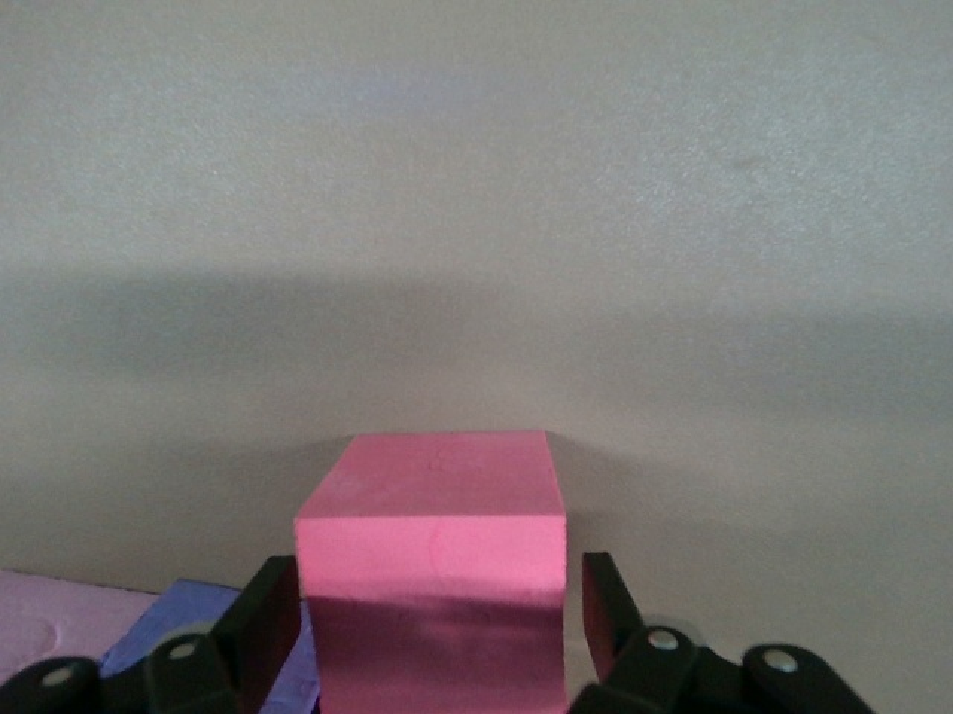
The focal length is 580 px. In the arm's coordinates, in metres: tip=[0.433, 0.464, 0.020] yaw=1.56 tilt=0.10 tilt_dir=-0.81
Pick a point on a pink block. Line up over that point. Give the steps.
Pink block: pixel (434, 588)
Where the gripper would land: (442, 568)
Error right in the image ≈ 0.004 m
Error up in the image ≈ 0.019 m, after correcting for the viewing angle (in raw pixels, the point is below the landing spot)
Image right, in the arm's axes = (cos(yaw), sin(yaw)) = (cos(1.56), sin(1.56)) = (0.011, 1.000)
Image up, in the arm's axes = (-sin(yaw), cos(yaw)) = (-1.000, 0.011)
Move = error right × image right + error up × image up = 0.004 × (0.011, 1.000) + 0.019 × (-1.000, 0.011) = (-0.019, 0.004) m
Goal = tip + move = (0.433, 0.464) + (-0.019, 0.004) = (0.414, 0.468) m
Distance to move = √((-0.019)² + 0.004²) = 0.019 m
Lined up already (within 0.02 m)? 0.019 < 0.02, so yes
